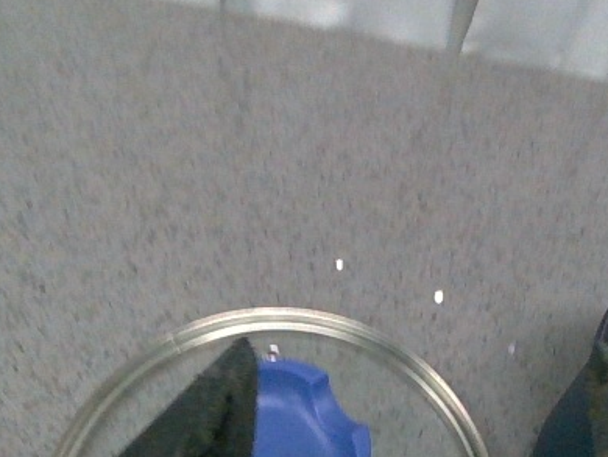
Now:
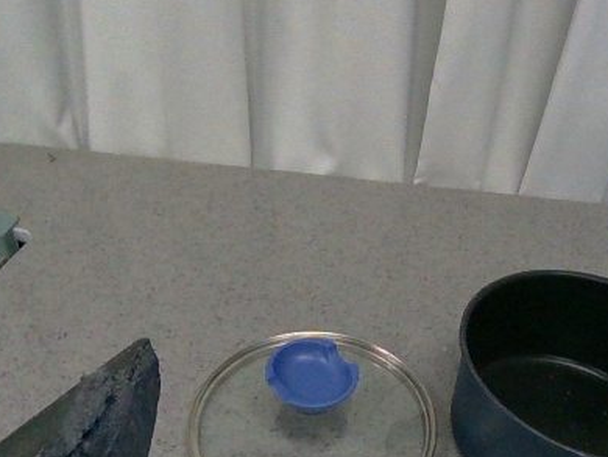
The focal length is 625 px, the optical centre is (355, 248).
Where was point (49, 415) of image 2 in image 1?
on the gripper
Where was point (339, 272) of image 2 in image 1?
[342, 192]
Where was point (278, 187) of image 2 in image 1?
[257, 42]
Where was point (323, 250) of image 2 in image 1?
[319, 151]
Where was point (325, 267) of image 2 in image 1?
[319, 182]
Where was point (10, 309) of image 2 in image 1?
out of view
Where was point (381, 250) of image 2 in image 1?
[410, 158]
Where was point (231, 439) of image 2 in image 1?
out of view
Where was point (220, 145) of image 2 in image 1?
out of view
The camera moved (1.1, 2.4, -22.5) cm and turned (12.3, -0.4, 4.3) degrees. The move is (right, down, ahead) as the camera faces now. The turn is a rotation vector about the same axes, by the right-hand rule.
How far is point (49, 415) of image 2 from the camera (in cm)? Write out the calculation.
In image 1: it moves with the camera, so can't triangulate
Depth by eye ≈ 7.8 cm
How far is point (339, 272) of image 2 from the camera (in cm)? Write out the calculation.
In image 1: (342, 192)
Lens distortion: small
Without the rotation = (342, 192) rotated by (-12.3, 0.4, -4.3) degrees = (347, 328)
Parallax in y = 328 - 272 = 56 px
Pixels from centre = 328 - 248 = 80 px
Depth = (focal length · move down - pixels from centre · move ahead) / parallax = (625 · 2.4 - 80 · (-22.5)) / 56 = (1500 - (-1800)) / 56 = 3300 / 56 = 58.9 cm
